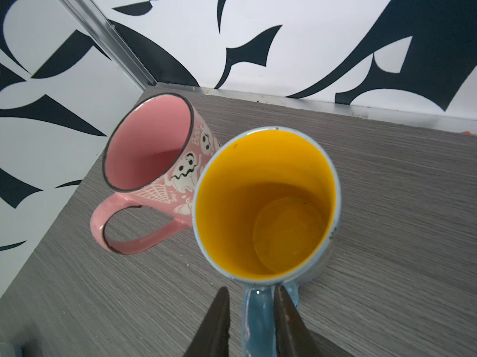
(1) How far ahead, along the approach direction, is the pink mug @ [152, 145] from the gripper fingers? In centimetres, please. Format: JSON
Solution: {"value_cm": 13.3}
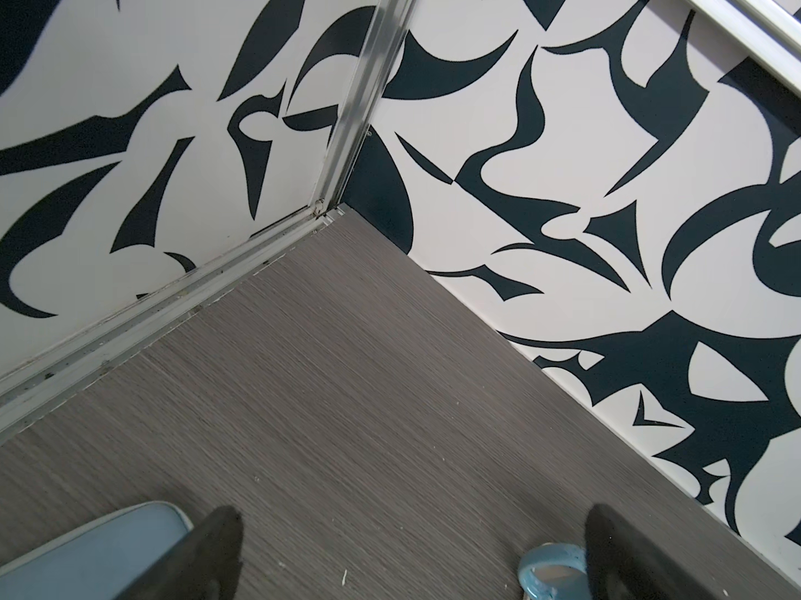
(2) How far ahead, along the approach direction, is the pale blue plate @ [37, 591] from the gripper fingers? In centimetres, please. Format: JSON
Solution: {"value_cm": 5.4}
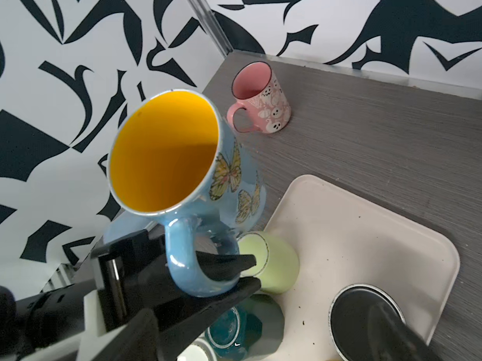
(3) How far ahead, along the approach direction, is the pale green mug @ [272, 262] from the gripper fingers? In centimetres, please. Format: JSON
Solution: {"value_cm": 19.9}
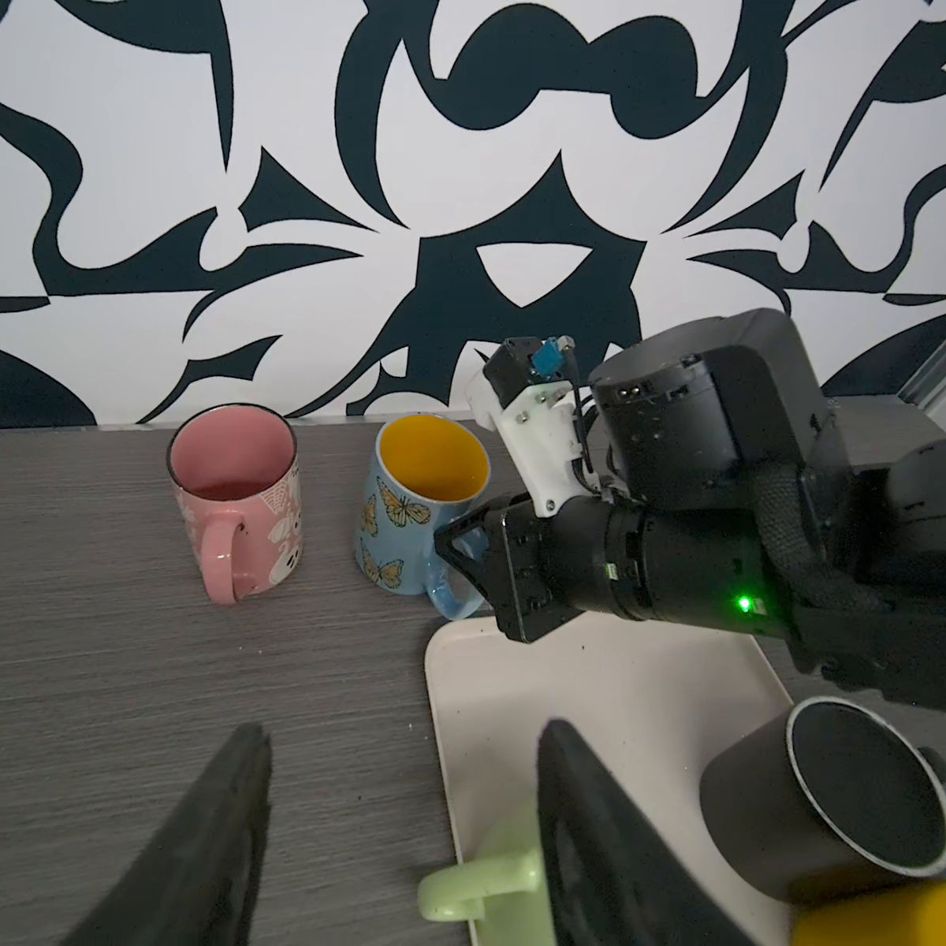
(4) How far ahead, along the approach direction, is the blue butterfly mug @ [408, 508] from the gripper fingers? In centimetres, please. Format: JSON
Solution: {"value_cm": 23.8}
